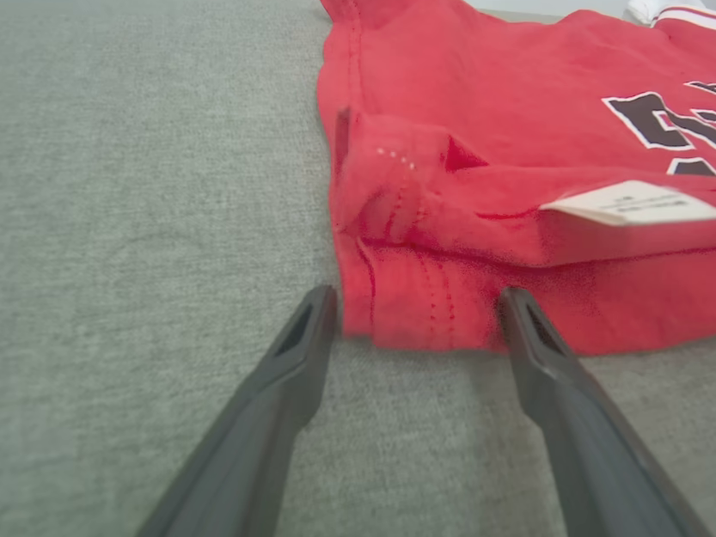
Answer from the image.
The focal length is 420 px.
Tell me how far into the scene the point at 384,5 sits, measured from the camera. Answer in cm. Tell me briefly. 19.6 centimetres.
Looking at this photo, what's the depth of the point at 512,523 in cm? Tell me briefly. Close to 8.5 centimetres.
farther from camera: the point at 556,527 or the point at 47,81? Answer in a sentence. The point at 47,81 lies farther out.
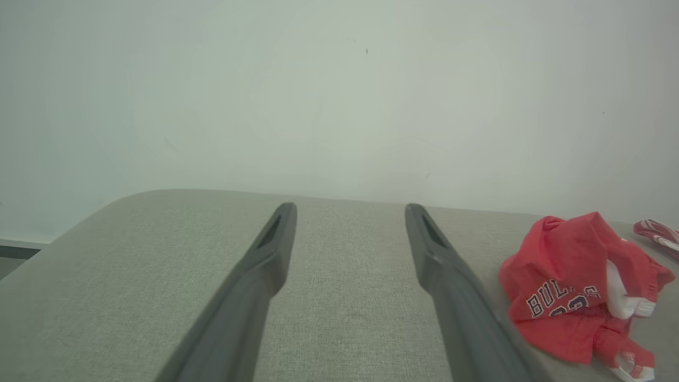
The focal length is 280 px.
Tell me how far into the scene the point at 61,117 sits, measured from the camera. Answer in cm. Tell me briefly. 55.5 centimetres.
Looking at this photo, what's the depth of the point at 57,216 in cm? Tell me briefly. Close to 65.2 centimetres.
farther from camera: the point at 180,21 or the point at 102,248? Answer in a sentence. The point at 180,21 lies farther out.
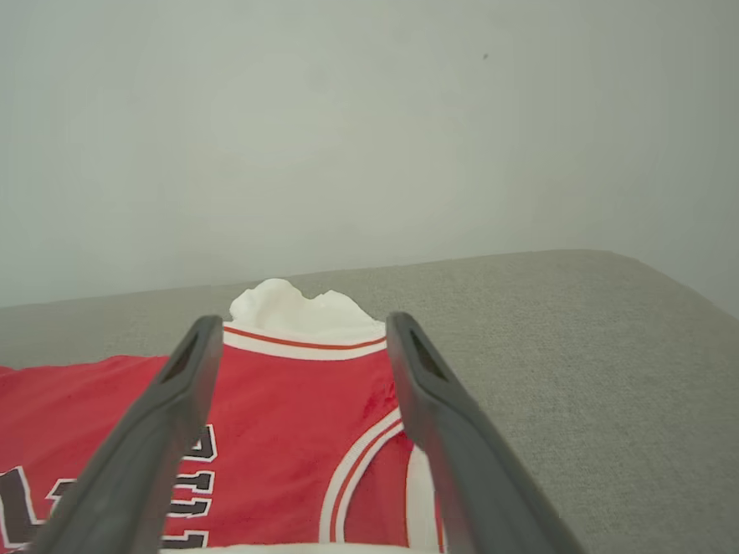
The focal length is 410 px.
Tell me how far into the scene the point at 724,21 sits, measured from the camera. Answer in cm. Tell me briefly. 55.6 centimetres.
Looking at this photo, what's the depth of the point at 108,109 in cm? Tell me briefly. Close to 53.0 centimetres.
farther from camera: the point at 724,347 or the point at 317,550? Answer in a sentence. The point at 724,347 lies farther out.
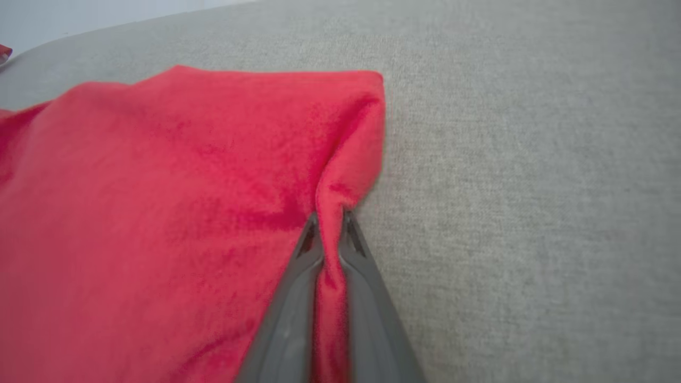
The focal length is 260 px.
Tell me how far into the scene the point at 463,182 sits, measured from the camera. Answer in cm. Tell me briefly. 10.6 centimetres.
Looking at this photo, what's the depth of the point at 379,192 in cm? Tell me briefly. Close to 10.7 centimetres.
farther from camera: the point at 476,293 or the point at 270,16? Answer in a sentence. The point at 270,16 lies farther out.
